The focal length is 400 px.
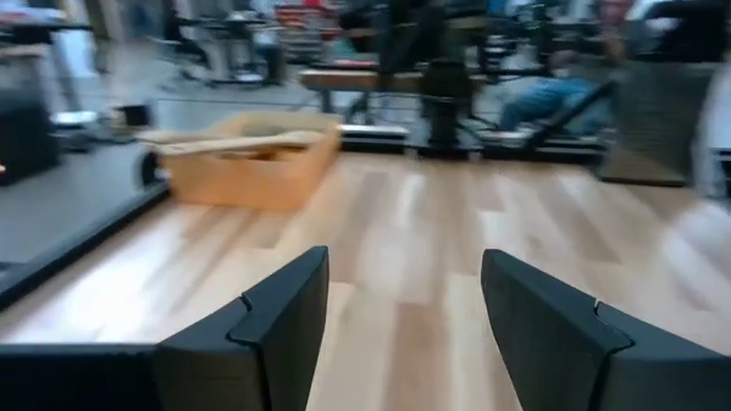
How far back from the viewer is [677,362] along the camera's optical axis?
0.05 metres

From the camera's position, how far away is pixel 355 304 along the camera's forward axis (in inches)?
12.53

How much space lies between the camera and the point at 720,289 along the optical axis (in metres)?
0.33

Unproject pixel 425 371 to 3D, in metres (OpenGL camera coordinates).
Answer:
(0.040, -0.110, -0.260)

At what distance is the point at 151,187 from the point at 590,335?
54.9 centimetres

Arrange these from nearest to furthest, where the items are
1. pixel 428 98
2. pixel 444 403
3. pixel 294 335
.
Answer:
pixel 294 335 < pixel 444 403 < pixel 428 98

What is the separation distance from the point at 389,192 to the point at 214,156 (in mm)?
221

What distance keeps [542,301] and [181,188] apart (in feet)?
1.68

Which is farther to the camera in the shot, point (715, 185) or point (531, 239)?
point (715, 185)

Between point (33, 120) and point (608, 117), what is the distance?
11.682 ft

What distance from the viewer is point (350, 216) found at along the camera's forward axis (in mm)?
449

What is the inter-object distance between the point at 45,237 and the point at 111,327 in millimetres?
2210

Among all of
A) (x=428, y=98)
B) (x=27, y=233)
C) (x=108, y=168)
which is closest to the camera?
(x=428, y=98)

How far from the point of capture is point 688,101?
538 mm

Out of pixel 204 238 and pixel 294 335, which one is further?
pixel 204 238

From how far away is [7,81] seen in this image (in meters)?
2.89

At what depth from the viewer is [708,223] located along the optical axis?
0.44 meters

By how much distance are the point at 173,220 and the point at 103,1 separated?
4690mm

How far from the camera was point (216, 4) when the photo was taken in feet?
12.30

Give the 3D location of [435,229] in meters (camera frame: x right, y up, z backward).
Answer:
(0.075, -0.026, -0.424)

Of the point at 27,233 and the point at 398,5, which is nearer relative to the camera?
the point at 398,5

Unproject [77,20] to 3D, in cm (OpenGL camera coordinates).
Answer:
(-249.4, 160.7, -342.6)

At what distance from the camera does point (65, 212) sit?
2.23 metres
